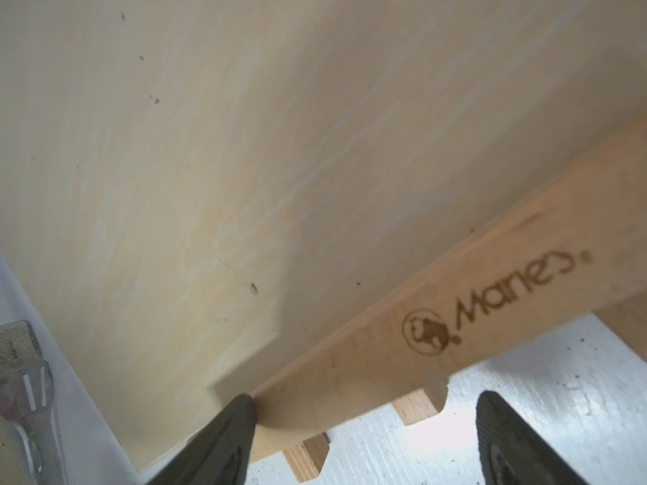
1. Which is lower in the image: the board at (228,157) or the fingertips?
In the image, the fingertips appear lower than the board at (228,157).
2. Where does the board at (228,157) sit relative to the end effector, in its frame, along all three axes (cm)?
The board at (228,157) is 4.8 cm to the left, 6.9 cm up and 4.4 cm forward.
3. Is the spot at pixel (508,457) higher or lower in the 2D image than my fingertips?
The spot at pixel (508,457) is lower in the 2D image.
